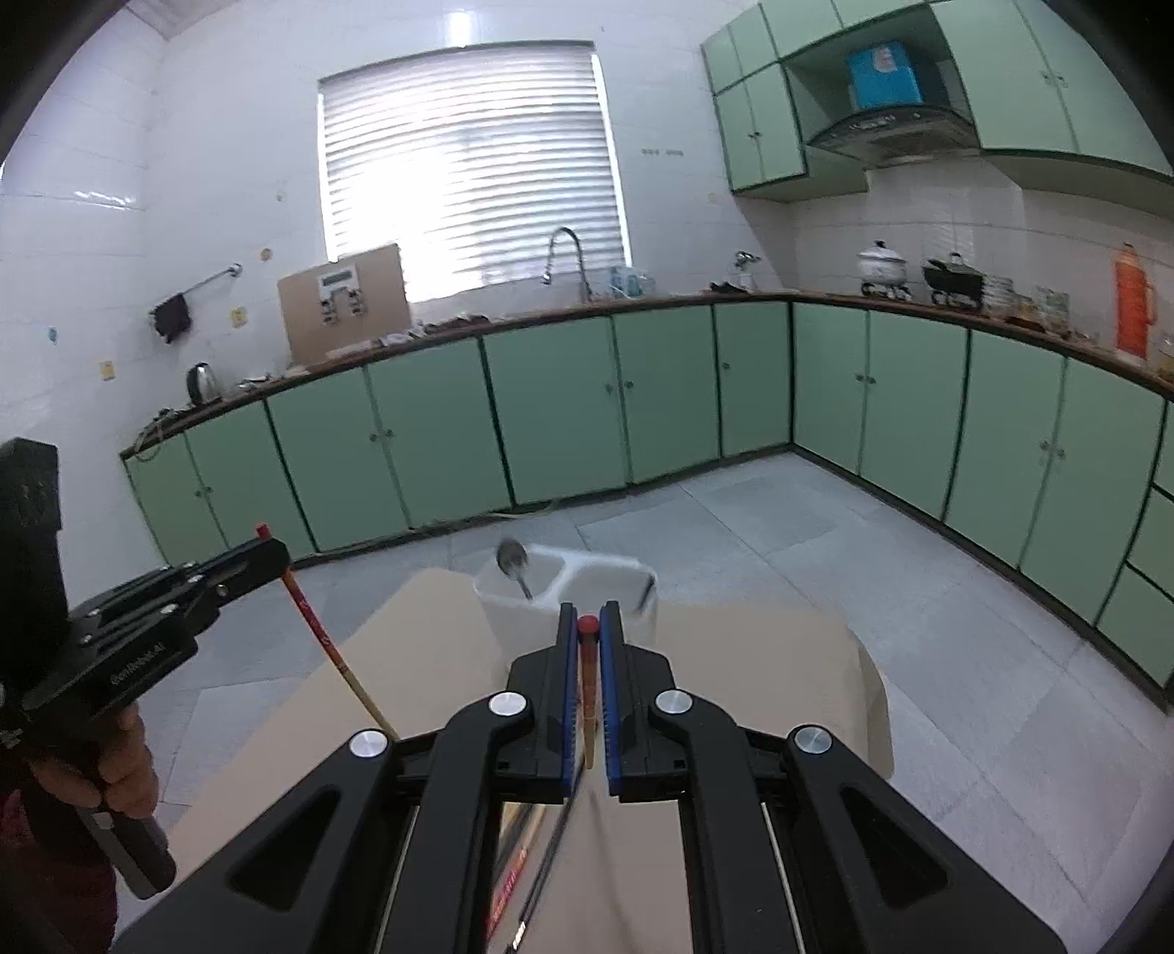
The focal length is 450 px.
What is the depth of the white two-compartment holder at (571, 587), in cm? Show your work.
Real size: about 14.4 cm
Edge pixels: (483, 607), (656, 589)
Apparent size = sqrt((656 - 483)^2 + (607 - 589)^2) = 174 px
Depth = focal length * real size / apparent size = 450 * 14.4 / 174 = 37.2 cm
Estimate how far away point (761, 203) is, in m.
2.073
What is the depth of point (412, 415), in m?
1.559
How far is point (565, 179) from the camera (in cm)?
180.4
